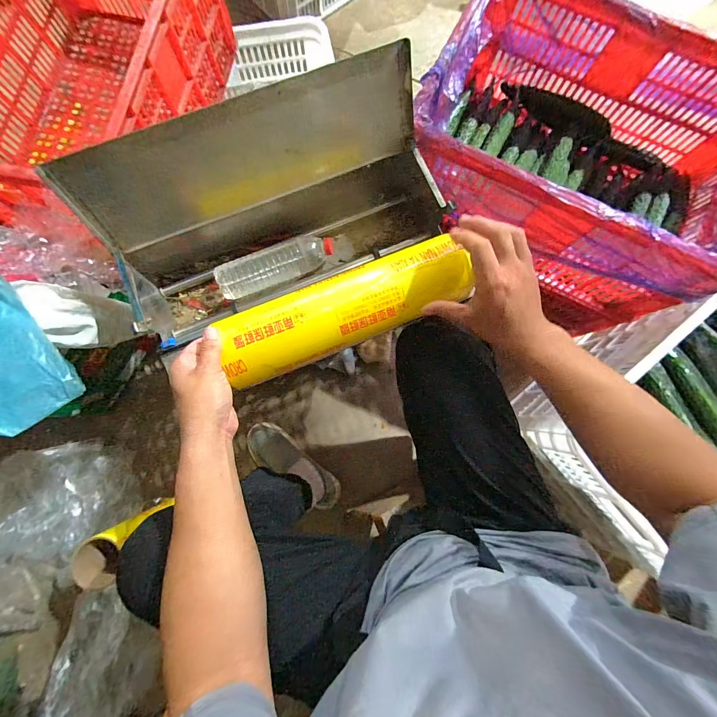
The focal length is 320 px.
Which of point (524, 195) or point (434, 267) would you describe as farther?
point (524, 195)

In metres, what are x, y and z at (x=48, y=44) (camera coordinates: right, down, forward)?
(-0.694, -0.704, 0.721)

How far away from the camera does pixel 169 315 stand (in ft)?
1.941

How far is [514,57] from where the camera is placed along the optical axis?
69.5 centimetres

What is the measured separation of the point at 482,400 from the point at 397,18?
56.39 inches

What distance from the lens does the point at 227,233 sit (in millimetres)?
614

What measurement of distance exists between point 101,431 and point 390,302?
0.853 metres

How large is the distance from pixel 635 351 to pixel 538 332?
0.448 metres

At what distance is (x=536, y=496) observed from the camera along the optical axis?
430 millimetres

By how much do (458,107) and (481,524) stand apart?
792 mm

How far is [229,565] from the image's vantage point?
1.091 ft

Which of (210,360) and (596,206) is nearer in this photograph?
(210,360)

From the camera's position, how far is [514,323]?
36.4 cm

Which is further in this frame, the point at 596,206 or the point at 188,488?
the point at 596,206

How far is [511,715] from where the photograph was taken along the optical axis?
21.5 centimetres

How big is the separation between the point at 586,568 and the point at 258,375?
0.478m

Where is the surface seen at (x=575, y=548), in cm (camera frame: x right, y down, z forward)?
(27.9, 24.5, 41.4)

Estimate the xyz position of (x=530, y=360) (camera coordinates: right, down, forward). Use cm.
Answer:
(19.6, 0.2, 36.7)

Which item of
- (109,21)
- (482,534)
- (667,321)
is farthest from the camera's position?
(109,21)

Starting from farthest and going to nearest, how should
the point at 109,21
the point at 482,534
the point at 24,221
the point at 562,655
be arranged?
the point at 109,21 > the point at 24,221 > the point at 482,534 > the point at 562,655

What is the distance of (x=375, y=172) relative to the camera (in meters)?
0.605

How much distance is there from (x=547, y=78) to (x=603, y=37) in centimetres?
10.8

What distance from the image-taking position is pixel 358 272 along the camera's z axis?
1.428 feet
